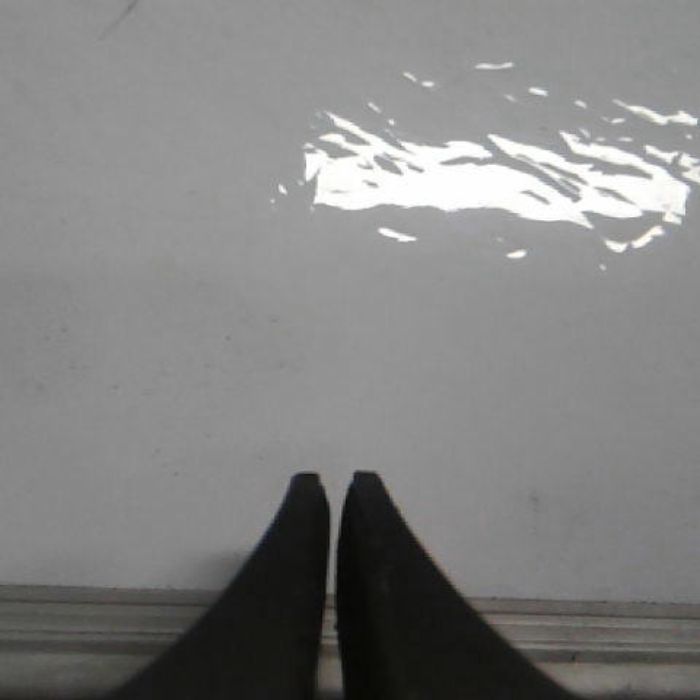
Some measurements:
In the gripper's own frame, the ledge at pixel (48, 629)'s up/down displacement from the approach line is 1.2 inches down.
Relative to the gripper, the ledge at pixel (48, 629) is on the left.
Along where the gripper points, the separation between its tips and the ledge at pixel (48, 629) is 0.4 inches.
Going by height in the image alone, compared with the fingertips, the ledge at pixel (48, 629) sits lower.
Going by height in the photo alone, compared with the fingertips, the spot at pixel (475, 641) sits lower.
